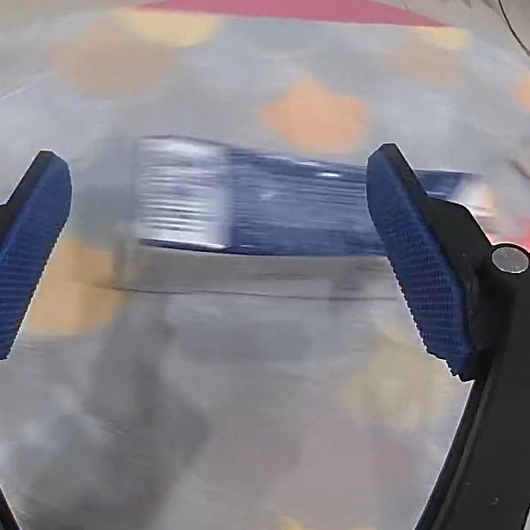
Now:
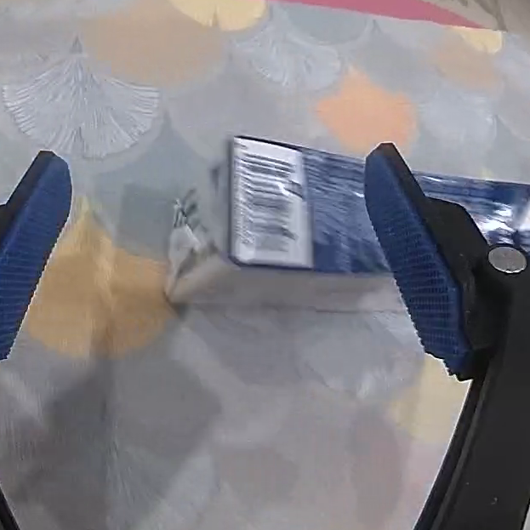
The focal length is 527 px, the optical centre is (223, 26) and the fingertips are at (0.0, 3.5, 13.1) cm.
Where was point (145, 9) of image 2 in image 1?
[109, 32]
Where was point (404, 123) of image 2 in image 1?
[357, 124]
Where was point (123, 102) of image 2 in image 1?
[95, 116]
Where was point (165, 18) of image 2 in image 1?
[129, 38]
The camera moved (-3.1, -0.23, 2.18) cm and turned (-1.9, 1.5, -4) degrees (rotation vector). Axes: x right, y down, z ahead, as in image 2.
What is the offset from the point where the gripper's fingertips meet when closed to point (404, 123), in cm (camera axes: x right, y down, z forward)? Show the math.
Same point in image 1: (357, 124)
Lens distortion: large, but it has little effect on this depth
With the camera's turn undone = (357, 124) rotated by (1.9, -1.5, 4) degrees = (335, 114)
Parallax in x = 335 - 404 = -69 px
Pixels from centre = 335 - 223 = 112 px
Depth = (focal length × move right - pixels from centre × move ahead) / parallax = (527 × (-3.1) - 112 × 2.18) / (-69) = (-1633.7 - 244.16) / (-69) = -1877.86 / (-69) = 27.2 cm
Right of the camera ≈ 9.9 cm
Down from the camera ≈ 5.3 cm
From the fingertips = (right, down, depth) - fingertips = (9.9, 5.3, 27.2) - (0.0, 3.5, 13.1) = (9.9, 1.8, 14.1) cm
Between the fingers? no
